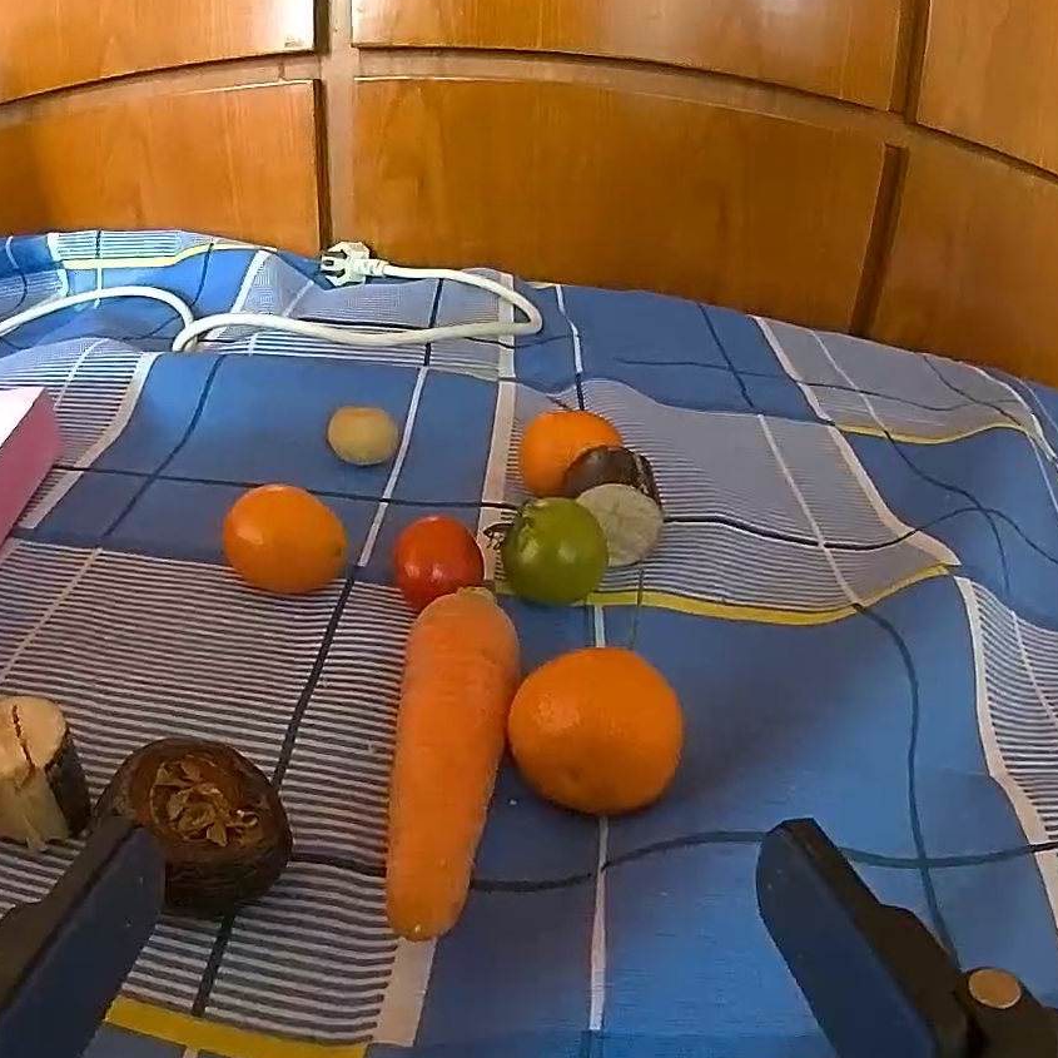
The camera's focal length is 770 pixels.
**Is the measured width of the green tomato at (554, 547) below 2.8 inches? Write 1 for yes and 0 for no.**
1

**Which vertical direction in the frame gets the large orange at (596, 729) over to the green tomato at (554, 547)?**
up

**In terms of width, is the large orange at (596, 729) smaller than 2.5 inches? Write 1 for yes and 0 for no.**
1

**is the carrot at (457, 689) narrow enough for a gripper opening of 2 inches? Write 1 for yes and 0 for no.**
1

